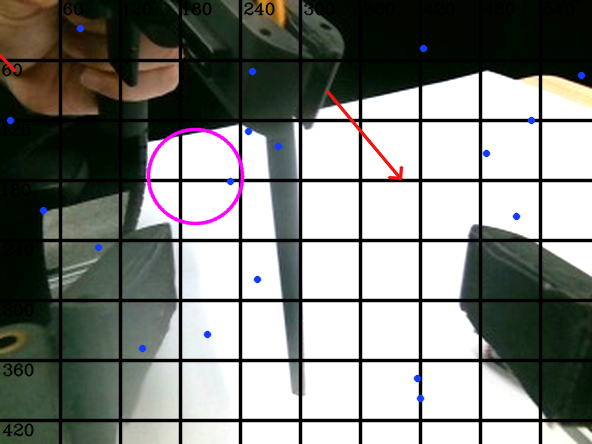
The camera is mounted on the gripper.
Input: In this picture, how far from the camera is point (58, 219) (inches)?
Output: Around 66.8 inches.
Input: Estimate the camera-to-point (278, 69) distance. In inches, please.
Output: Around 3.4 inches.
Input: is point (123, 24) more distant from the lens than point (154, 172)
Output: no
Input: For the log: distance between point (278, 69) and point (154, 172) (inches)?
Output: Looks like 15.3 inches.
